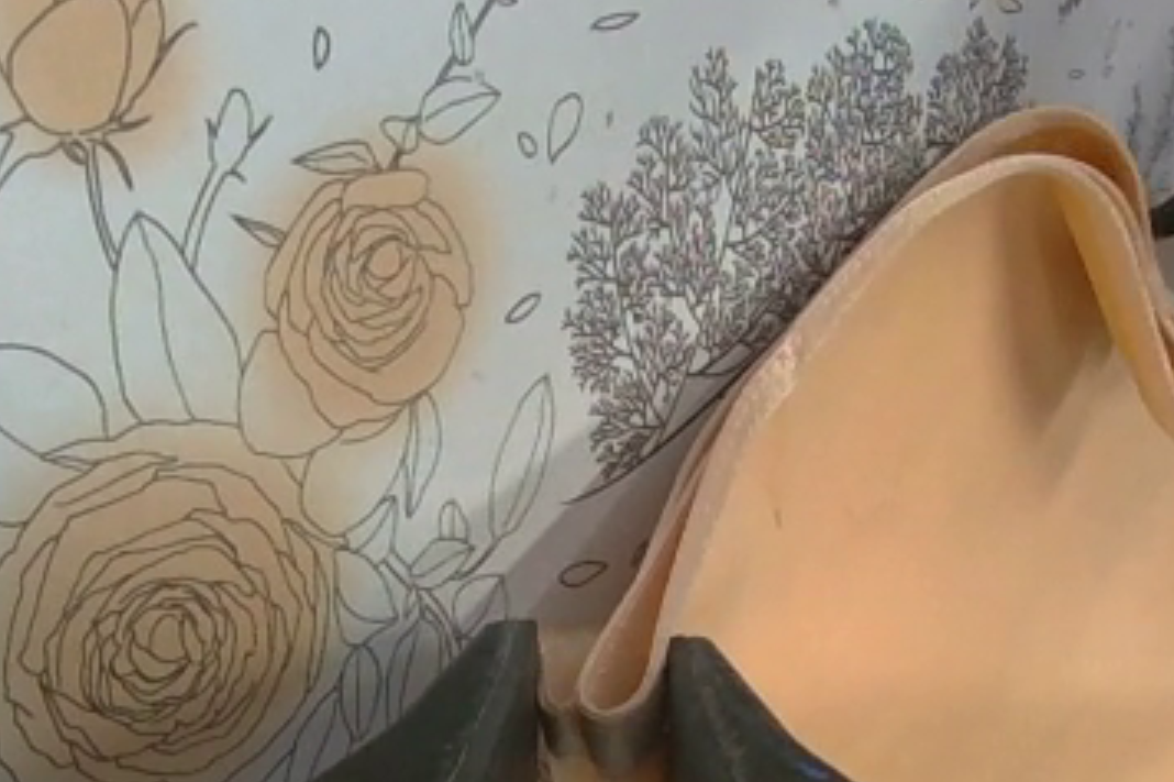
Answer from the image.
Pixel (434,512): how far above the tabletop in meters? 0.000 metres.
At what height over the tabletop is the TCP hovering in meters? 0.018 metres.
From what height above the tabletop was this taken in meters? 0.111 metres.
